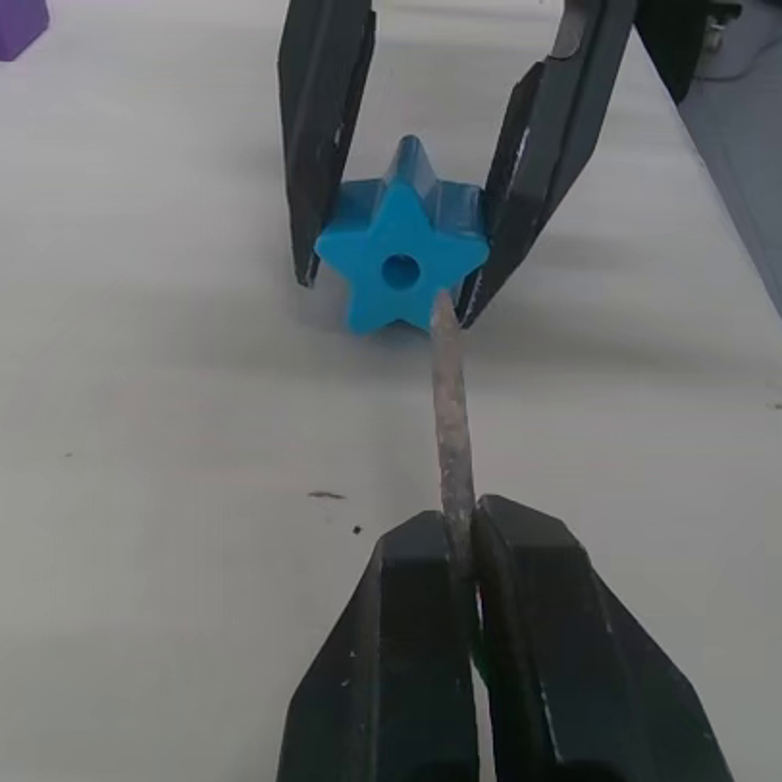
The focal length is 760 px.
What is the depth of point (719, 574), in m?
0.131
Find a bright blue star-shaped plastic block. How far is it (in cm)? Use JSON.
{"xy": [405, 232], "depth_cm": 14.4}
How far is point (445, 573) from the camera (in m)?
0.078
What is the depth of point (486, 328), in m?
0.168
